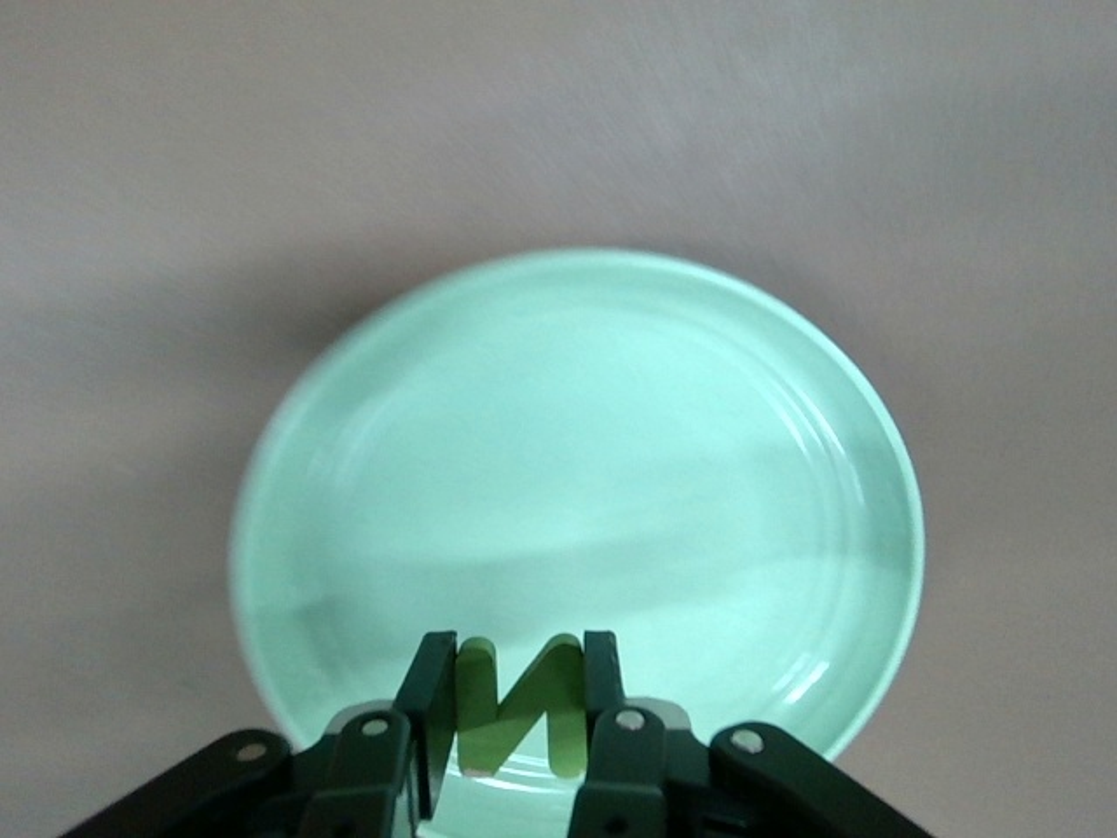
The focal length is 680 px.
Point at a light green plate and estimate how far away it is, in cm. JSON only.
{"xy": [568, 440], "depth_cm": 20.3}
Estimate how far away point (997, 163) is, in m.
0.189
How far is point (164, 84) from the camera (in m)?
0.176
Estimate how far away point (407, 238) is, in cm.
18.9
